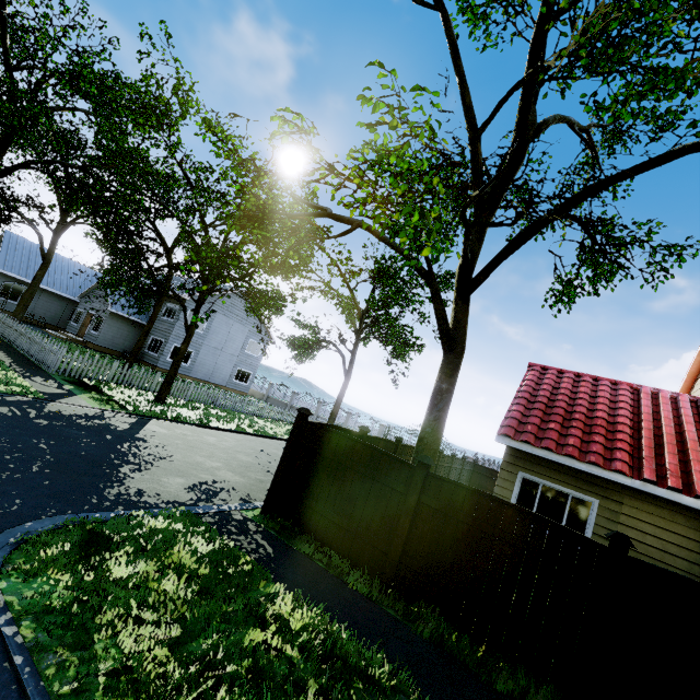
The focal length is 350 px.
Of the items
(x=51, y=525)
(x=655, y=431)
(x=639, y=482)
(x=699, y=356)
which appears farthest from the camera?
(x=699, y=356)

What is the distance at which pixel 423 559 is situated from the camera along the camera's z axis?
5.73m

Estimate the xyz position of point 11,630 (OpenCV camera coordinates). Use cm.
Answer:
(-284, 236, 294)

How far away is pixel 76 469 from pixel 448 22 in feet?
43.7

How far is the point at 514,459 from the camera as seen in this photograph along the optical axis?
10.6 m

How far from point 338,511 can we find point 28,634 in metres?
4.52

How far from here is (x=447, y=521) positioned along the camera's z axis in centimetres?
574

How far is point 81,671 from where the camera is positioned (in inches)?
112

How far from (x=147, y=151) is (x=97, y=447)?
73.1ft

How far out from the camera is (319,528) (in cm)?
675

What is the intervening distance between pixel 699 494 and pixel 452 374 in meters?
6.14

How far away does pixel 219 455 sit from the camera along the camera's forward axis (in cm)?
1084

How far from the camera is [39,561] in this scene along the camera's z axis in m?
3.83

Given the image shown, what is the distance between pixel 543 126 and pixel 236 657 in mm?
13486

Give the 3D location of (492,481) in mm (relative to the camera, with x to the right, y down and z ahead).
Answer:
(9768, 9020, 23953)

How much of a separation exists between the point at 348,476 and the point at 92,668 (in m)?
4.47

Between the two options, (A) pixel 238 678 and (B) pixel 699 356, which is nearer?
(A) pixel 238 678

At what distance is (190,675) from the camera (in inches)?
124

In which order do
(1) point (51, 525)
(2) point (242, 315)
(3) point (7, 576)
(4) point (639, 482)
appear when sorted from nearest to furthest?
1. (3) point (7, 576)
2. (1) point (51, 525)
3. (4) point (639, 482)
4. (2) point (242, 315)

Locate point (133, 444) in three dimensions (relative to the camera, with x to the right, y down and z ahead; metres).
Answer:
(-5.51, 2.41, 8.93)

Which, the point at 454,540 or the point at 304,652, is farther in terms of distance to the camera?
the point at 454,540

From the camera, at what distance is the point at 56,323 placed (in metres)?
31.2
